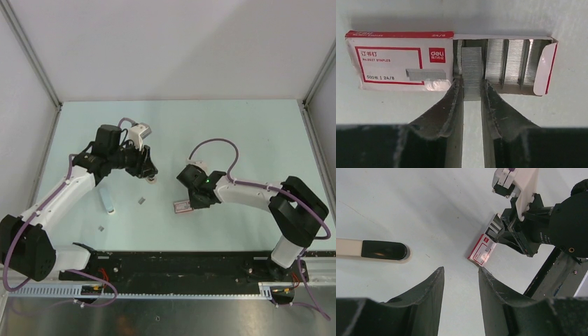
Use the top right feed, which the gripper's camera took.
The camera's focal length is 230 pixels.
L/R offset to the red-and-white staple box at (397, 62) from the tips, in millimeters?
46 to the left
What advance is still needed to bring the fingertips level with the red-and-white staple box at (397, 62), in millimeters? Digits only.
8
